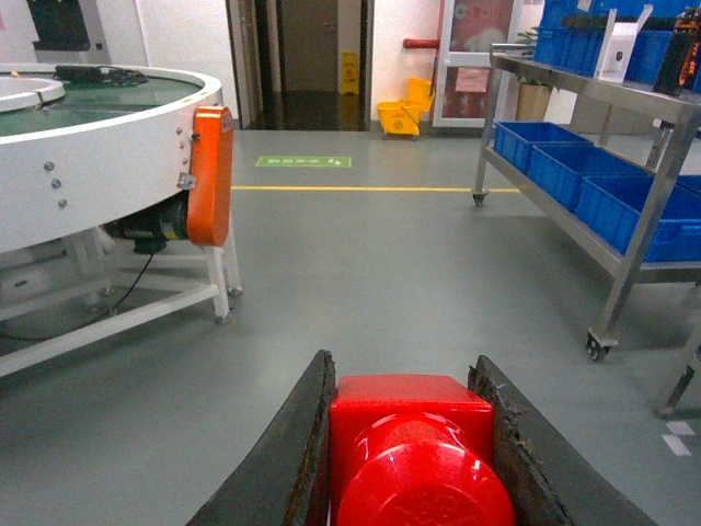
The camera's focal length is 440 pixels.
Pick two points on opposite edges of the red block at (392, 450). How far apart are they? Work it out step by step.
Actual size ~ 3.1 cm
Opposite edges: (331, 450), (492, 450)
Size in the image = 492 - 331 = 161 px
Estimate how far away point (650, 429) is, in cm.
136.4
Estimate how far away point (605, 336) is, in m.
1.571
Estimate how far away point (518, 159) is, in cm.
230.3
